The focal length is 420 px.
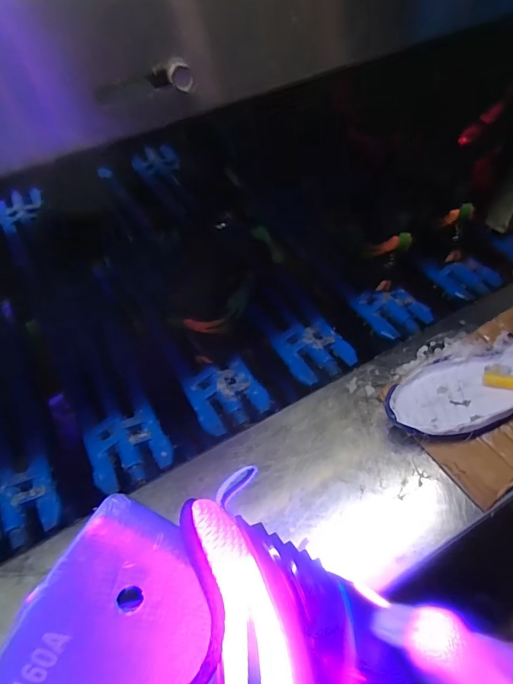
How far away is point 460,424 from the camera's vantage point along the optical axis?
1.343 ft

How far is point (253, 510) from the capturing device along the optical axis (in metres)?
0.434

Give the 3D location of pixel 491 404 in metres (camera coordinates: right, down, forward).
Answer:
(0.263, 0.073, 0.425)

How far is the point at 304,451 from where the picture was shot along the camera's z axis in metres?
0.470

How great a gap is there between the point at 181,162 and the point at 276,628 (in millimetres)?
1029

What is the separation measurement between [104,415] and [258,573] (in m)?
0.526

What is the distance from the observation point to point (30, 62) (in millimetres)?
528

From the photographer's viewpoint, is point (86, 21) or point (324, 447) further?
point (86, 21)

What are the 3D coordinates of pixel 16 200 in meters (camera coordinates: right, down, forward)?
(-0.458, -0.257, 1.014)

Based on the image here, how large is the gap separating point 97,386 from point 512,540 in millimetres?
936

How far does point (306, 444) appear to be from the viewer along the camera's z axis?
0.474m

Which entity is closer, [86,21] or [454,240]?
[86,21]

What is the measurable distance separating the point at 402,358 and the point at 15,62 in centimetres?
50.8

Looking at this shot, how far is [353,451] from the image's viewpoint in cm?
45.3

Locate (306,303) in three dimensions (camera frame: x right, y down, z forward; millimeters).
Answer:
(88, -49, 691)

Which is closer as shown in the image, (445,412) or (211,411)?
(445,412)

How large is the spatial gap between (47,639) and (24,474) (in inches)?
19.95

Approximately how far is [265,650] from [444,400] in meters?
0.402

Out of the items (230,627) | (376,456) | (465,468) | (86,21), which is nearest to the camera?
(230,627)

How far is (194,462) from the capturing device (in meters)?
0.491

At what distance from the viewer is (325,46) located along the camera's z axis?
1.984 ft

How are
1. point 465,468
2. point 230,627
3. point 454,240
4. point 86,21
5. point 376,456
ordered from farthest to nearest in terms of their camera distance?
1. point 454,240
2. point 86,21
3. point 376,456
4. point 465,468
5. point 230,627

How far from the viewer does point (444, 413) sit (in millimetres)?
441
